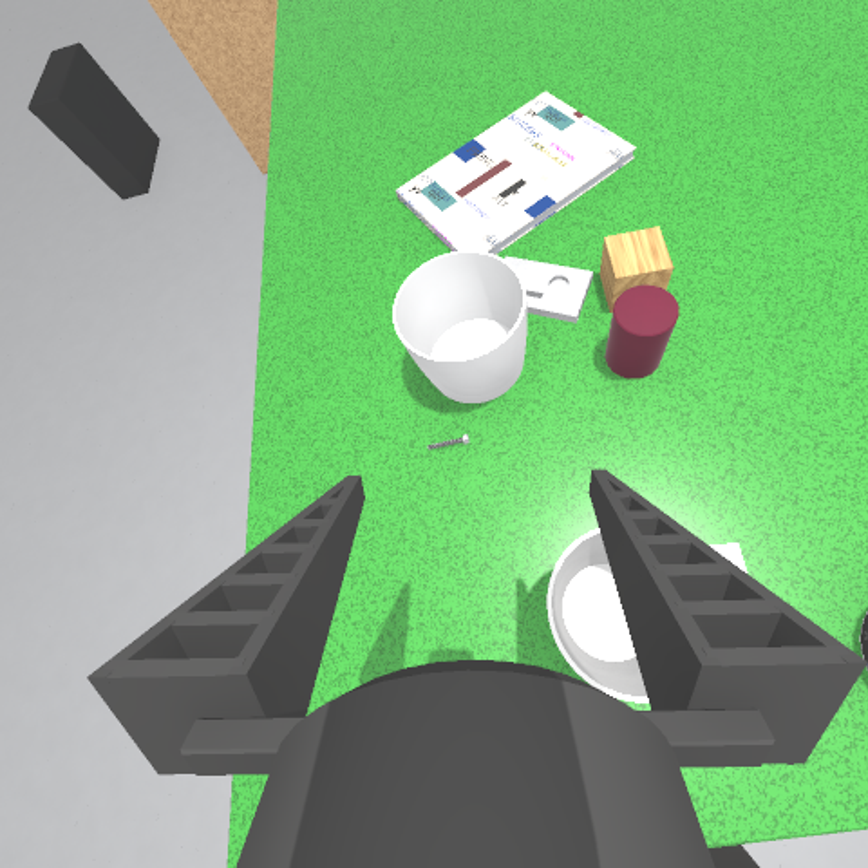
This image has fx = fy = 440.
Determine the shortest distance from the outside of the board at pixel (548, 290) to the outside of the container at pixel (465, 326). 1.8 centimetres
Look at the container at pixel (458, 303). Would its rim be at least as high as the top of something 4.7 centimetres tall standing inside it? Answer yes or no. Yes
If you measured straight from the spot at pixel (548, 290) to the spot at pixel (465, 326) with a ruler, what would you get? 8.9 centimetres
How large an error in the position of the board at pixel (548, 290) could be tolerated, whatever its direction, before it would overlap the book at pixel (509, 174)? 1.7 centimetres
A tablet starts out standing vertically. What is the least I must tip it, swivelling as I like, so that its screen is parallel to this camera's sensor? 63 deg
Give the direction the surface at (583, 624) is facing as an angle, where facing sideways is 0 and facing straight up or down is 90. 90 deg
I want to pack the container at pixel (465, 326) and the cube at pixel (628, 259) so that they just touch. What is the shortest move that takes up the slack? 8.4 centimetres
